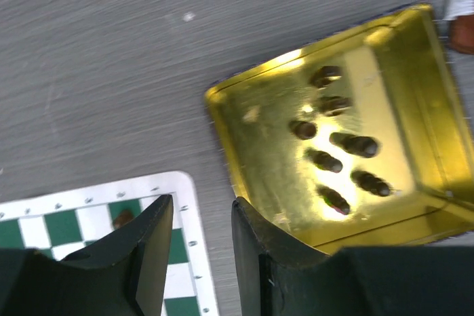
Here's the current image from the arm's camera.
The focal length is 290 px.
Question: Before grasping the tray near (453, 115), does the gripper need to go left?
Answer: No

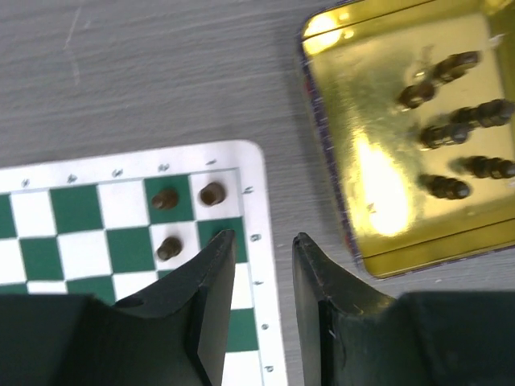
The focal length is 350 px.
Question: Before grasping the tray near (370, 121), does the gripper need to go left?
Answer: No

